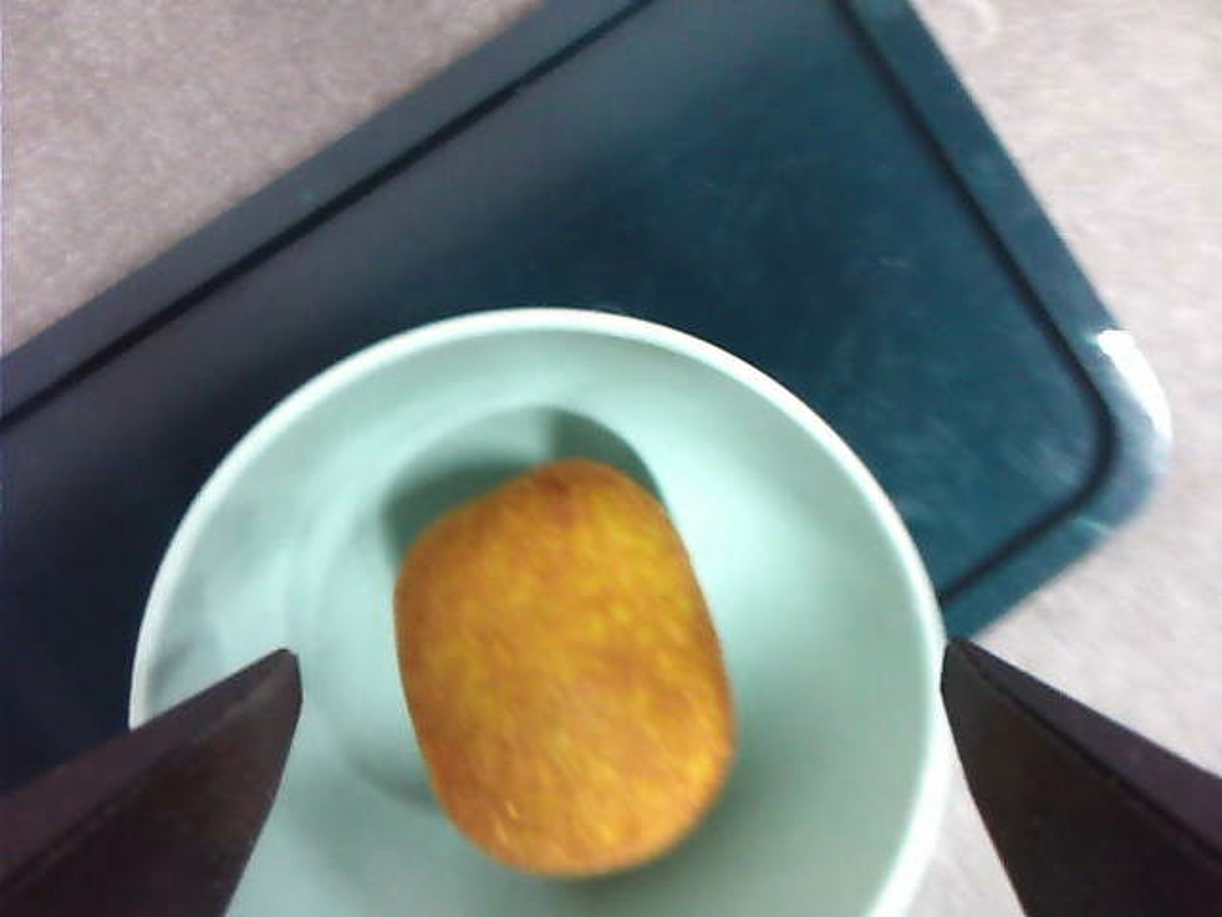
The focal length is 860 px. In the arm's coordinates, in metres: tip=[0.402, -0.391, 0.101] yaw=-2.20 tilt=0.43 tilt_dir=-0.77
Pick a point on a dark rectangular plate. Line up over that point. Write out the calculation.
Dark rectangular plate: pixel (774, 180)
Where the gripper would land: (623, 646)
Gap right in the image ≈ 0.037 m
Gap up in the image ≈ 0.096 m
Image right, in the arm's axes = (cos(yaw), sin(yaw)) = (cos(-2.20), sin(-2.20)) = (-0.589, -0.808)
Image up, in the arm's axes = (-sin(yaw), cos(yaw)) = (0.808, -0.589)
Move = gap right × image right + gap up × image up = 0.037 × (-0.589, -0.808) + 0.096 × (0.808, -0.589) = (0.056, -0.086) m
Target = tip + move = (0.402, -0.391) + (0.056, -0.086) = (0.458, -0.477) m
Length of the move = √(0.056² + (-0.086)²) = 0.103 m
Lined up already (within 0.02 m)? 0.103 ≥ 0.02, so no
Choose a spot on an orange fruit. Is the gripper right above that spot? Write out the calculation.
Orange fruit: pixel (566, 686)
Where the gripper would land: (623, 646)
Gap right in the image ≈ -0.009 m
Gap up in the image ≈ -0.006 m
Image right, in the arm's axes = (cos(yaw), sin(yaw)) = (cos(-2.20), sin(-2.20)) = (-0.589, -0.808)
Image up, in the arm's axes = (-sin(yaw), cos(yaw)) = (0.808, -0.589)
Move = gap right × image right + gap up × image up = -0.009 × (-0.589, -0.808) + (-0.006) × (0.808, -0.589) = (0.000, 0.011) m
Target = tip + move = (0.402, -0.391) + (0.000, 0.011) = (0.402, -0.380) m
Length of the move = √(0.000² + 0.011²) = 0.011 m
Lined up (within 0.02 m)? 0.011 < 0.02, so yes
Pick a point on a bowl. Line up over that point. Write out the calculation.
Bowl: pixel (287, 549)
Where the gripper would land: (623, 646)
Gap right in the image ≈ -0.063 m
Gap up in the image ≈ 0.016 m
Image right, in the arm's axes = (cos(yaw), sin(yaw)) = (cos(-2.20), sin(-2.20)) = (-0.589, -0.808)
Image up, in the arm's axes = (-sin(yaw), cos(yaw)) = (0.808, -0.589)
Move = gap right × image right + gap up × image up = -0.063 × (-0.589, -0.808) + 0.016 × (0.808, -0.589) = (0.050, 0.041) m
Target = tip + move = (0.402, -0.391) + (0.050, 0.041) = (0.452, -0.350) m
Length of the move = √(0.050² + 0.041²) = 0.065 m
Lined up already (within 0.02 m)? 0.065 ≥ 0.02, so no
